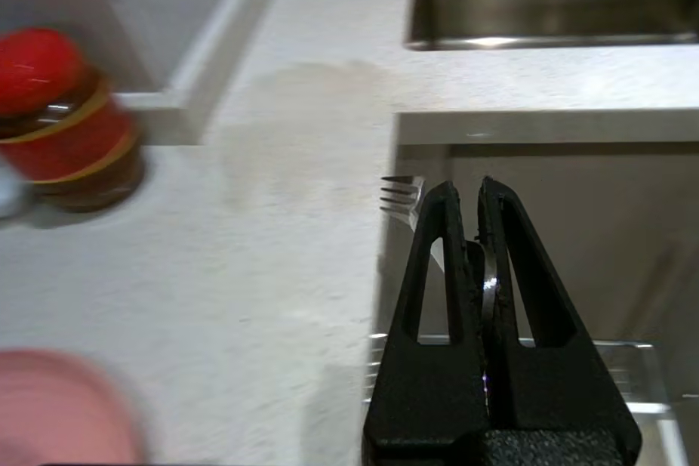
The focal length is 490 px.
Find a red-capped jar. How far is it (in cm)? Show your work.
Location: (53, 122)
Endpoints: (8, 160), (101, 74)
Size in pixels = √((101 - 8)² + (160 - 74)²) = 127 px
True size ≈ 8.7 cm
Depth = focal length · true size / size in pixels = 490 · 8.7 / 127 = 33.6 cm
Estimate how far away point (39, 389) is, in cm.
28.1
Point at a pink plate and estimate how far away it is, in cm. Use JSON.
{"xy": [32, 411], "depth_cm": 27.7}
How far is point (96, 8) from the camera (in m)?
0.35
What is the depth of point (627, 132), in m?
0.43
